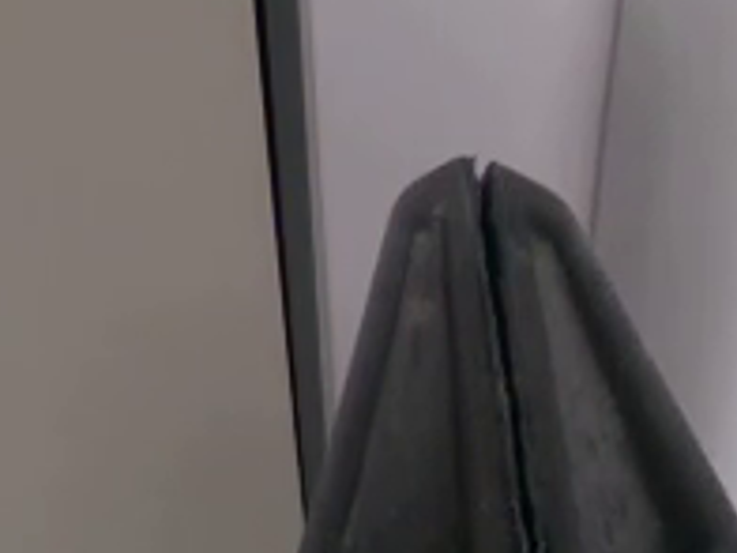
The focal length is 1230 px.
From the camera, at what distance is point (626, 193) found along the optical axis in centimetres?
71.2

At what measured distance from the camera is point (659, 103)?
63.6 cm

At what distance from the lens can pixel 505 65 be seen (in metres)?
0.733

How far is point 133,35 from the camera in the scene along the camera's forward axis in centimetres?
37.6

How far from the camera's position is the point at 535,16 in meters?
0.712

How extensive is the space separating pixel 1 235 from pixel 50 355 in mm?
59

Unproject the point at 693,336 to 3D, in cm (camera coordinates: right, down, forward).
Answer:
(15.6, 2.9, 60.2)

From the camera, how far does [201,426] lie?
0.495 meters

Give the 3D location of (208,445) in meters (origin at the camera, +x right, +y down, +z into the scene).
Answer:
(-0.065, 0.068, 0.502)

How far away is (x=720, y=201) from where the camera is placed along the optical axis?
550 mm

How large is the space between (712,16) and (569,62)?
19.4cm

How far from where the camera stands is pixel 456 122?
758 mm

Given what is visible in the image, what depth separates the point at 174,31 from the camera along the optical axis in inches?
14.78

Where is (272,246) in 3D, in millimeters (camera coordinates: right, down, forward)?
(-34, -10, 432)
